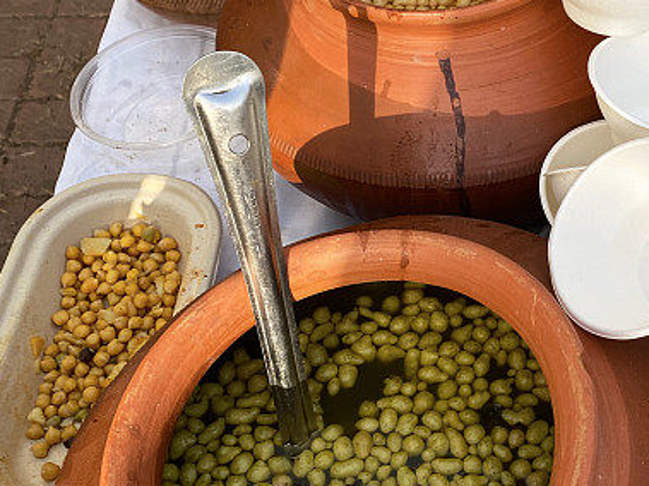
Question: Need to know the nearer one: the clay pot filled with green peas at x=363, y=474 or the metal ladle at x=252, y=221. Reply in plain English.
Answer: It looks like the metal ladle is nearer.

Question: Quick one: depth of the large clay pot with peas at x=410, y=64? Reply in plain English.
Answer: Roughly 660 mm.

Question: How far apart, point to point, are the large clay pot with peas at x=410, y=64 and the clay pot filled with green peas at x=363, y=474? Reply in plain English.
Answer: I'd say 227 mm.

